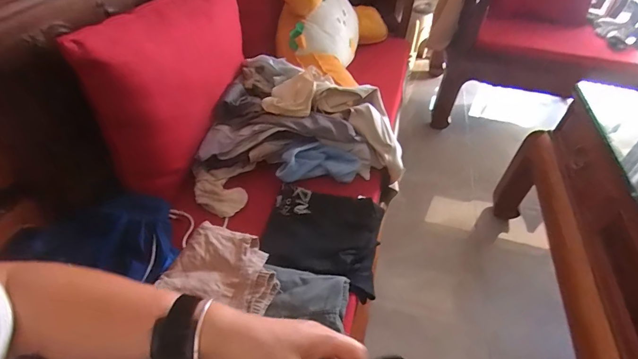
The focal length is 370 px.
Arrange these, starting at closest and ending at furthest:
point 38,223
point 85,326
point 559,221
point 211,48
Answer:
1. point 85,326
2. point 38,223
3. point 211,48
4. point 559,221

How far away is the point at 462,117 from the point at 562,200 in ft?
3.27

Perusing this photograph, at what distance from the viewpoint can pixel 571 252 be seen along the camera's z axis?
0.90 metres

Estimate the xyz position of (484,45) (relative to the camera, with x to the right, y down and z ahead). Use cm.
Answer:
(79.7, -64.5, 176.6)

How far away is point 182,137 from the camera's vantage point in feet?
2.25

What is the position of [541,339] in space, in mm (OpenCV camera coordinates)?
(612, 441, 1010)

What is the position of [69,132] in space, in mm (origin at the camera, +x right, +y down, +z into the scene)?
(-414, -77, 609)

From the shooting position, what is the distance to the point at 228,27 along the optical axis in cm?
77.3

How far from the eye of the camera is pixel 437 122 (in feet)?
5.75

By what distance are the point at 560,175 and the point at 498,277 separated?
0.37 m

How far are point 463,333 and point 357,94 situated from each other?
0.81 m

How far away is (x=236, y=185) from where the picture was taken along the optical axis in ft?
2.69

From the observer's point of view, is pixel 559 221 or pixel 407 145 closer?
pixel 559 221

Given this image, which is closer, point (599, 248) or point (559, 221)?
point (599, 248)

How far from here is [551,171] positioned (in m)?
1.05

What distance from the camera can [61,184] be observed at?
0.66m

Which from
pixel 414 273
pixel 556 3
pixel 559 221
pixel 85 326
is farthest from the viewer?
pixel 556 3

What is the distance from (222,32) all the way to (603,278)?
3.141ft

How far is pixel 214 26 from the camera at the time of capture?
728mm

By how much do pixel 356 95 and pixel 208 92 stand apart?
35.6 cm

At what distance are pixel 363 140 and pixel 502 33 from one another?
1.36 m

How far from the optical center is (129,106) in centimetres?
59.3

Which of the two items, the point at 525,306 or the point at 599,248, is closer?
the point at 599,248
